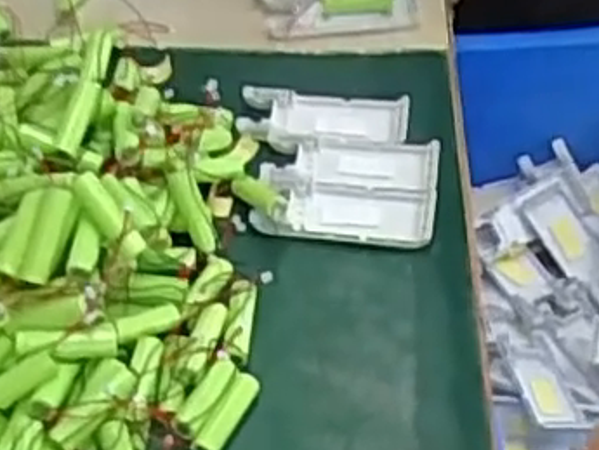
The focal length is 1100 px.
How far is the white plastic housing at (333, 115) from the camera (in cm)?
69.6
